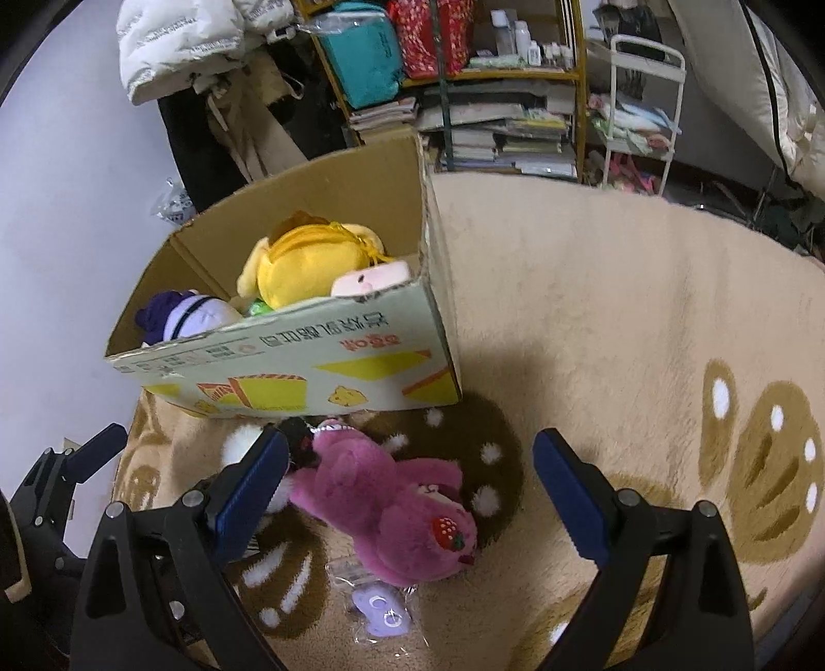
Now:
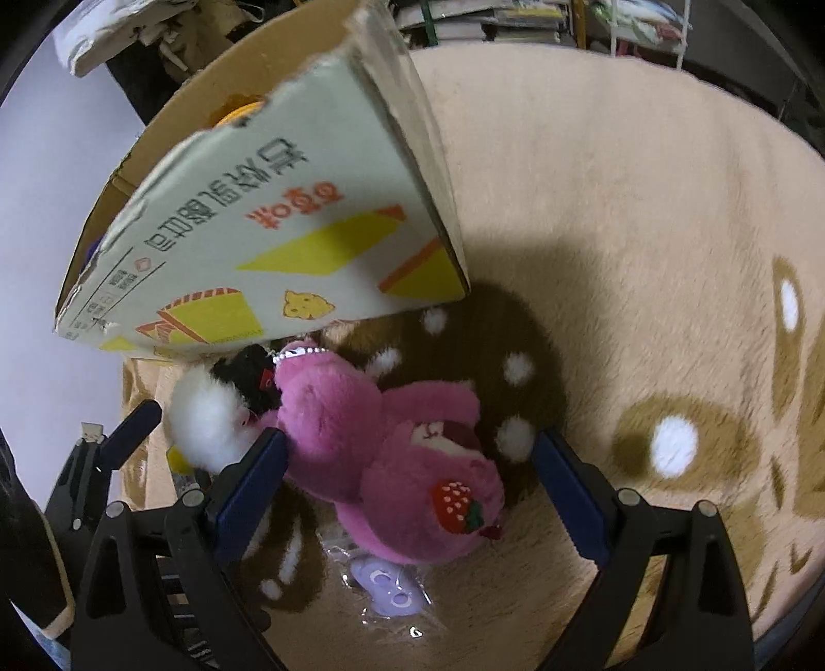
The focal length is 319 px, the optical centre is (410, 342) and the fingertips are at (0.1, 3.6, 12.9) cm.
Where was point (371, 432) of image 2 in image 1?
[390, 485]
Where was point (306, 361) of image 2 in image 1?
[343, 434]
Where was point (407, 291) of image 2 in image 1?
[420, 396]
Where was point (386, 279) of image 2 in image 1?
[409, 387]
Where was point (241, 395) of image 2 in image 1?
[289, 452]
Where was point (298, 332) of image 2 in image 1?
[331, 413]
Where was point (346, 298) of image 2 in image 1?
[378, 396]
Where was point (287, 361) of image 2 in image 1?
[327, 432]
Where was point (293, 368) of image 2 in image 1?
[332, 438]
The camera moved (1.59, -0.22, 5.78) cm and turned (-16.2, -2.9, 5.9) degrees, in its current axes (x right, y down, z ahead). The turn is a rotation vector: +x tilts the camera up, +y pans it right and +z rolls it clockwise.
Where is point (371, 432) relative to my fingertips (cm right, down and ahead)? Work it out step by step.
Same point in image 1: (390, 485)
Lens distortion: small
With the camera's turn undone = (390, 485) rotated by (16.2, 2.9, -5.9) degrees = (416, 387)
Shift in x = 416 - 371 = 45 px
Pixels from centre = 416 - 410 = 6 px
Depth = (focal length × move right - pixels from centre × move ahead) / shift = (319 × 1.59 - 6 × 5.78) / 45 = (507.21 - 34.68) / 45 = 472.53 / 45 = 10.5 cm
Right of the camera = (x - centre x) × depth / focal length = (371 - 410) × 10.5 / 319 = -1.3 cm
Down from the camera = (y - centre y) × depth / focal length = (432 - 342) × 10.5 / 319 = 3.0 cm
Offset = (right, down, depth) - fingertips = (-1.3, 3.0, 10.5) - (0.1, 3.6, 12.9) = (-1.4, -0.6, -2.4) cm
Between the fingers? maybe
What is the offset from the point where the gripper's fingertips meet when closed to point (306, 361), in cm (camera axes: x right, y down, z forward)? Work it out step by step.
Same point in image 1: (343, 434)
Lens distortion: small
With the camera's turn undone = (343, 434) rotated by (16.2, 2.9, -5.9) degrees = (367, 346)
Shift in x = 367 - 306 = 61 px
Pixels from centre = 367 - 410 = -43 px
Depth = (focal length × move right - pixels from centre × move ahead) / shift = (319 × 1.59 - (-43) × 5.78) / 61 = (507.21 - (-248.54)) / 61 = 755.75 / 61 = 12.4 cm
Right of the camera ≈ -4.2 cm
Down from the camera ≈ 0.8 cm
Offset = (right, down, depth) - fingertips = (-4.2, 0.8, 12.4) - (0.1, 3.6, 12.9) = (-4.3, -2.8, -0.5) cm
Between the fingers? no
